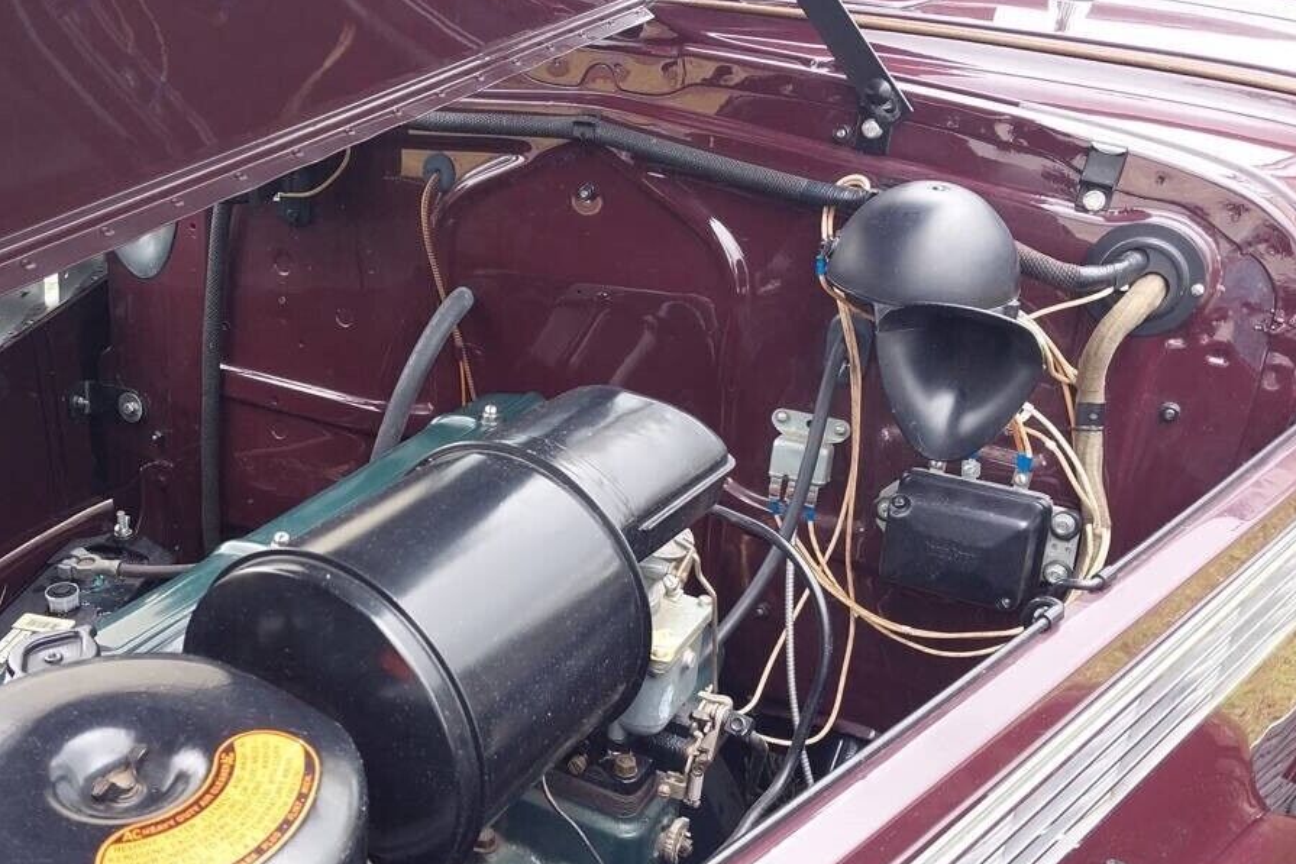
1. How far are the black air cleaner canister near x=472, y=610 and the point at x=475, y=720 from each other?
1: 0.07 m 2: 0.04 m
1
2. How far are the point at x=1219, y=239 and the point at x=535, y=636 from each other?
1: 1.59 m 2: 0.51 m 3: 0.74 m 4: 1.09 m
3
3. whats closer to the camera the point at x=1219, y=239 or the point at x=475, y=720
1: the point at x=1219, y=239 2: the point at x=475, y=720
2
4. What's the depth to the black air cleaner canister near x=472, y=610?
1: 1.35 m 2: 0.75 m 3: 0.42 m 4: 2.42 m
1
